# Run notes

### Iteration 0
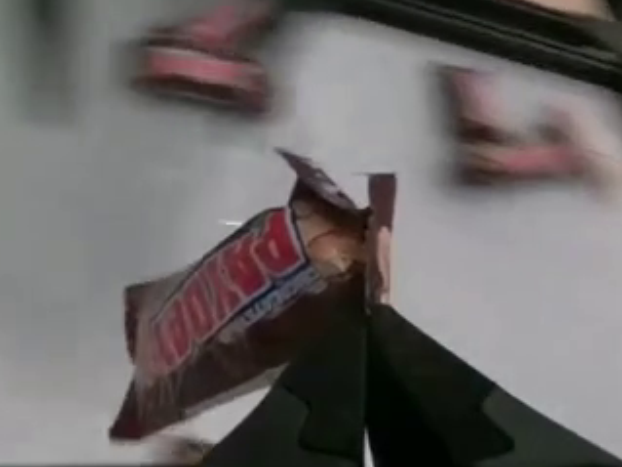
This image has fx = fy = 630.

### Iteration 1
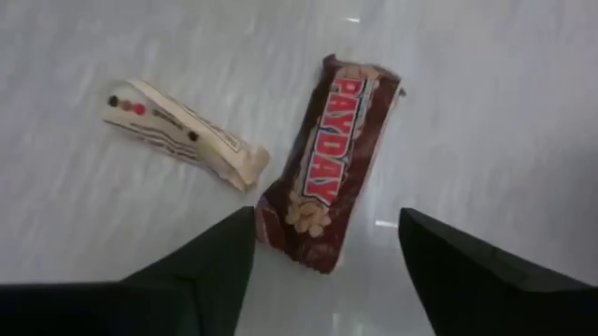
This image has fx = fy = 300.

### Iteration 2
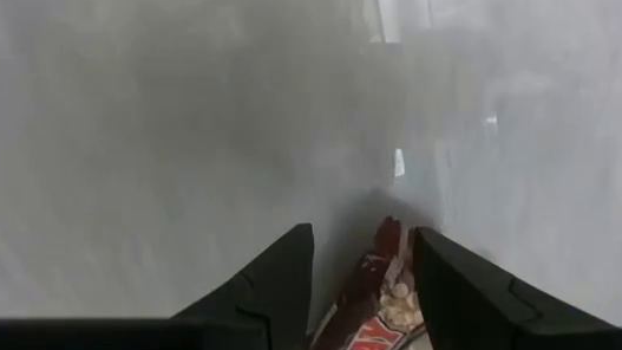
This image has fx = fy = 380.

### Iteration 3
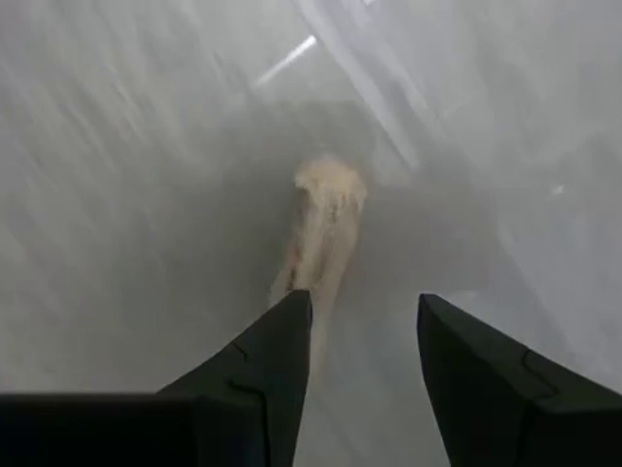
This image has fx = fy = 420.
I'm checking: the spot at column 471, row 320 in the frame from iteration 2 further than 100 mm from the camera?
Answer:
no
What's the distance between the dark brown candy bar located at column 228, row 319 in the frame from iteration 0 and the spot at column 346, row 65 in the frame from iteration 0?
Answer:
344 mm
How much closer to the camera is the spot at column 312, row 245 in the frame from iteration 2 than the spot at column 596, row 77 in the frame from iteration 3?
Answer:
28 mm
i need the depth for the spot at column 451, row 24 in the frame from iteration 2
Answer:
101 mm
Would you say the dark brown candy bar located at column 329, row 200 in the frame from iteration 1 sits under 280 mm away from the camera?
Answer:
yes
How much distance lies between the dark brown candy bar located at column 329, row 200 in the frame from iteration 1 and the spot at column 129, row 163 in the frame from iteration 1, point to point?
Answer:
93 mm
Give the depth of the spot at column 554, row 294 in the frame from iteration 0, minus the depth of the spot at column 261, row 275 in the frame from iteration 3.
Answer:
245 mm
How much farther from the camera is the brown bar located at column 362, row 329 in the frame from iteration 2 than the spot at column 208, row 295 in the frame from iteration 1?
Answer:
56 mm
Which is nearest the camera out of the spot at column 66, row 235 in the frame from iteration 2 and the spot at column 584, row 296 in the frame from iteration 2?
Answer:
the spot at column 66, row 235 in the frame from iteration 2
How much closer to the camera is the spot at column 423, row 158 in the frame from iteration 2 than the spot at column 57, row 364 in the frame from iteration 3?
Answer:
23 mm
